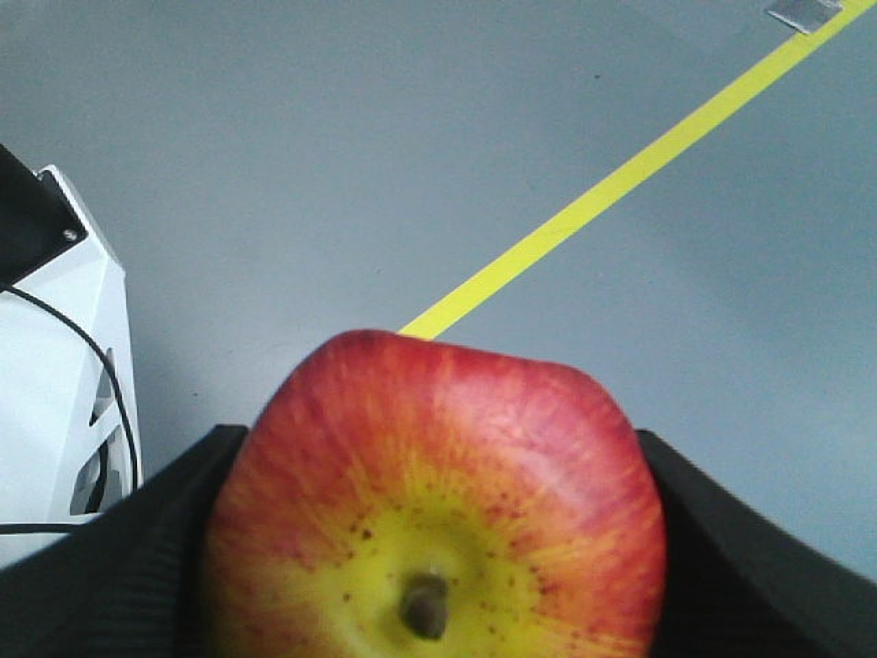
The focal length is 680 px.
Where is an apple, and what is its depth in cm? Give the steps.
Position in the image: (428, 499)
Edges: (219, 494), (657, 494)
Apparent size = 657 - 219 = 438 px
Physical size ~ 6.0 cm
Depth = focal length * physical size / apparent size = 680 * 6.0 / 438 = 9.3 cm
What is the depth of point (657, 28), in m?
1.527
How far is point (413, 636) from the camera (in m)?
0.083
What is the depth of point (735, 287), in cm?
121.6
